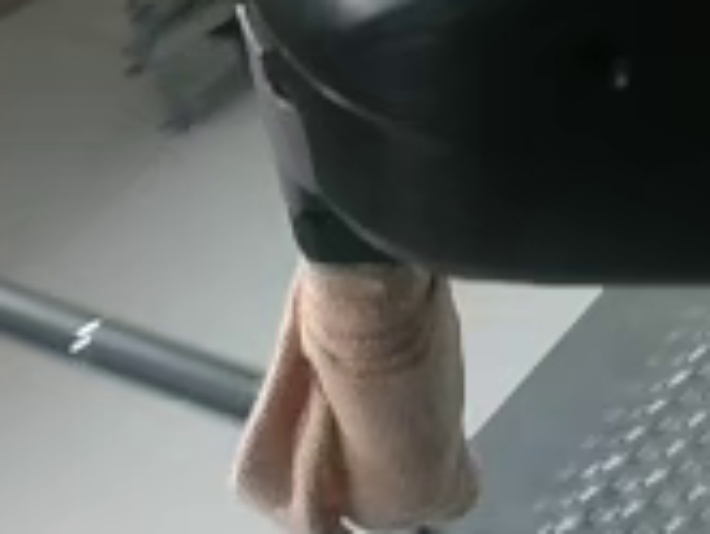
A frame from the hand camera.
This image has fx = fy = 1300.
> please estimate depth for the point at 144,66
251.3 centimeters from the camera.
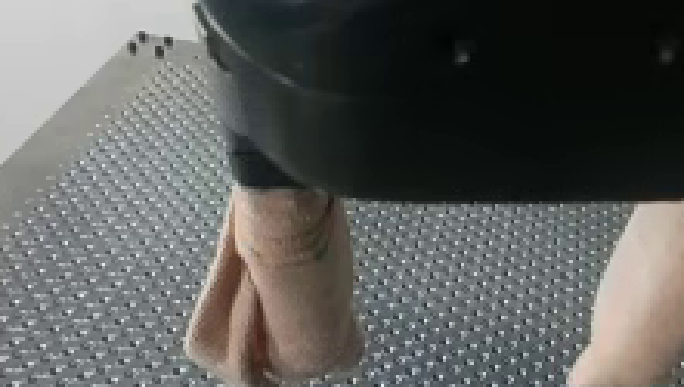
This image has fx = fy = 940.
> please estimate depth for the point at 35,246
78.4 centimeters from the camera.
